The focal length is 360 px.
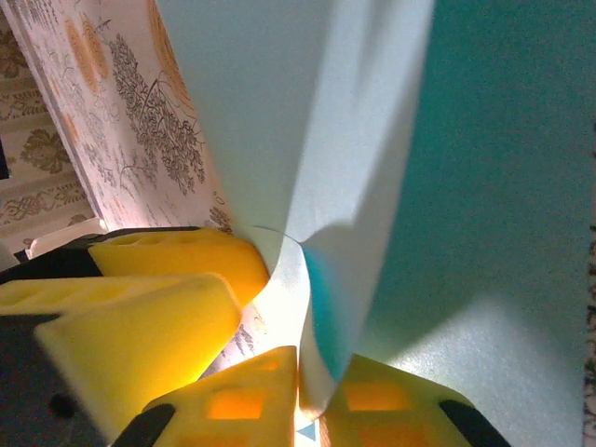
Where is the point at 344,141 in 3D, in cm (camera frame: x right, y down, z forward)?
(0.8, -1.5, 6.7)

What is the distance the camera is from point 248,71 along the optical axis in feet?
0.27

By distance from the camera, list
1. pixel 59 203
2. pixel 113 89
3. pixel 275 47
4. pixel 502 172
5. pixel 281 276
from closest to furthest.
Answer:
1. pixel 502 172
2. pixel 275 47
3. pixel 281 276
4. pixel 113 89
5. pixel 59 203

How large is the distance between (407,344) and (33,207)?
25.21 inches

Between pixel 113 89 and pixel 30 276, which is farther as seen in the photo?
pixel 113 89

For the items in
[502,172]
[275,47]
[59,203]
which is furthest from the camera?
[59,203]

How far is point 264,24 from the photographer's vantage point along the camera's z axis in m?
0.07

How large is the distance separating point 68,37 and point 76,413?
22.9 centimetres

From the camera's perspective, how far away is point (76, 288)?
8.9 centimetres

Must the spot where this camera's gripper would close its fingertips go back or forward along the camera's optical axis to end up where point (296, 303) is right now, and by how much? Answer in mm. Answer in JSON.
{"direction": "forward", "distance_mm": 17}

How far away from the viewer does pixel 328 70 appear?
6.3 centimetres

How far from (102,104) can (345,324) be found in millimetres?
201

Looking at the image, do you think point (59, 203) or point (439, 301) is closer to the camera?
point (439, 301)

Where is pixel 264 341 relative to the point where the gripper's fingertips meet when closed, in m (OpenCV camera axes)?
(-0.016, 0.014, 0.058)

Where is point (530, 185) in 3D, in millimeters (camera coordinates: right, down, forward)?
(28, -5, 45)

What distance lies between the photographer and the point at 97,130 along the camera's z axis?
264 millimetres

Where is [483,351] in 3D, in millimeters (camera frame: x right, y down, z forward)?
(31, 22, 61)

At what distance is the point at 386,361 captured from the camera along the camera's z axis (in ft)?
0.28

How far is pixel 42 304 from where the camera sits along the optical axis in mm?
81

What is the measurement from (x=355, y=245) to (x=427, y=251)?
0.059 ft

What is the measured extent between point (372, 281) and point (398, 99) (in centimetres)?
3.8

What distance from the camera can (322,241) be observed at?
0.09 meters

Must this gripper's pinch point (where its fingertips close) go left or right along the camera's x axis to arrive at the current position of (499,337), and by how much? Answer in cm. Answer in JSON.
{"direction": "right", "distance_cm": 3.0}

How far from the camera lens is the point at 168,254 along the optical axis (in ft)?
0.39

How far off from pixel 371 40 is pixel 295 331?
0.09 metres

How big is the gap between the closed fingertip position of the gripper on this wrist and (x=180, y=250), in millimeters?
54

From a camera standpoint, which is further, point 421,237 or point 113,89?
point 113,89
